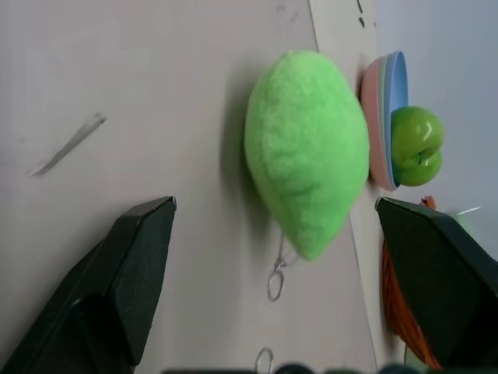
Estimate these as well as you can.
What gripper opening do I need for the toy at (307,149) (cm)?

5.7

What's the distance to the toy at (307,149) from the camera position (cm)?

12.1

